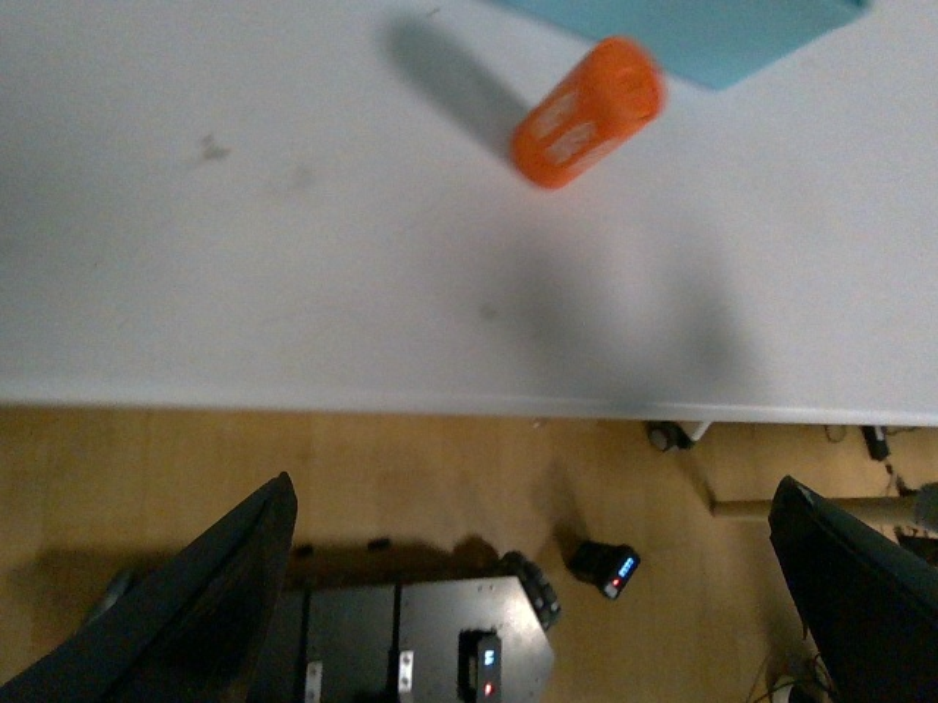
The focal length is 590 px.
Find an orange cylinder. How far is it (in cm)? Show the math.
Location: (586, 110)
Opposite edges: (527, 180), (651, 55)
Apparent size = √((651 - 527)² + (180 - 55)²) = 176 px
True size ≈ 8.8 cm
Distance from the camera = focal length · true size / apparent size = 590 · 8.8 / 176 = 29.5 cm
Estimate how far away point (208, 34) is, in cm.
27.8
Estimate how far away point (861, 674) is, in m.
0.080
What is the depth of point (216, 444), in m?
0.912
